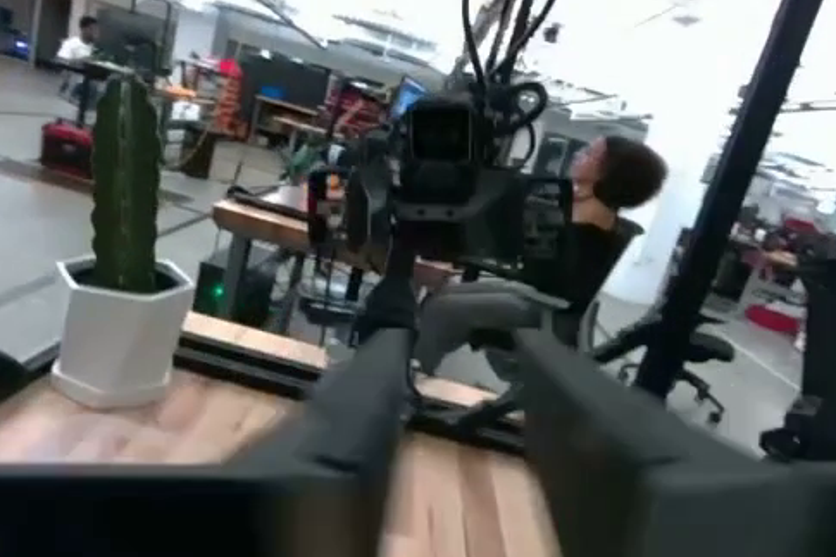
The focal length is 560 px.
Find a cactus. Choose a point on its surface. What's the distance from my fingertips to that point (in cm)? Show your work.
Where the fingertips would meet: pixel (468, 356), depth ≈ 11.0 cm
Cactus: pixel (124, 131), depth ≈ 57.5 cm
Forward = object depth − fingertip depth = 57.5 − 11.0 = 46.5 cm
Right of the fingertips ≈ -31.3 cm
Down from the fingertips ≈ -15.1 cm
Total distance = √(forward² + right² + down²) = √(46.5² + (-31.3)² + (-15.1)²) = 58.1 cm
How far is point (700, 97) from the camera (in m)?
5.033
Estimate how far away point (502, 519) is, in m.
0.630
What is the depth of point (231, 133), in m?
5.220
